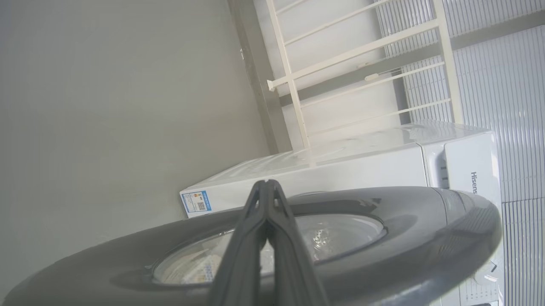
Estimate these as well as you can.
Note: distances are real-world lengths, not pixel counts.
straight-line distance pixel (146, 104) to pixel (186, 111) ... 163 mm
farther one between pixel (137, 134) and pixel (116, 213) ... pixel (137, 134)
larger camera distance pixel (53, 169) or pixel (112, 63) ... pixel (112, 63)
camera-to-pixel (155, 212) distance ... 615 mm
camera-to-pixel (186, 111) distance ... 801 mm
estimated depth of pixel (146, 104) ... 652 mm
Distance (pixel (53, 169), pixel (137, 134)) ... 214 mm
